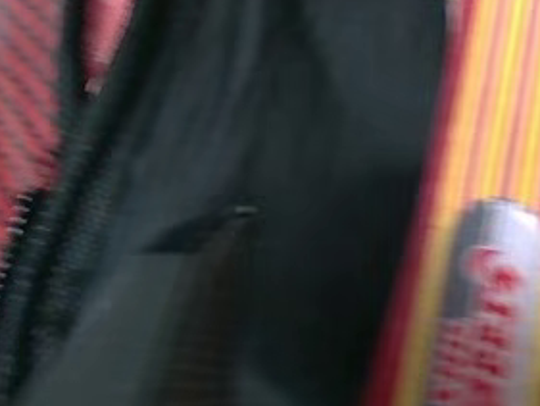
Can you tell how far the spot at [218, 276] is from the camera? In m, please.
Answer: 0.085 meters
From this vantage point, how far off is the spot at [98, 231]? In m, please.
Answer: 0.135 meters
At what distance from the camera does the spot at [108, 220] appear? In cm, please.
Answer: 13.4 centimeters
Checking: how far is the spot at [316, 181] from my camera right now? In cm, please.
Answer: 12.0 centimeters
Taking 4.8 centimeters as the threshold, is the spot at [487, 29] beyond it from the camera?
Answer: Yep
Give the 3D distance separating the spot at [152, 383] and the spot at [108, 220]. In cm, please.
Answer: 7.1 centimeters
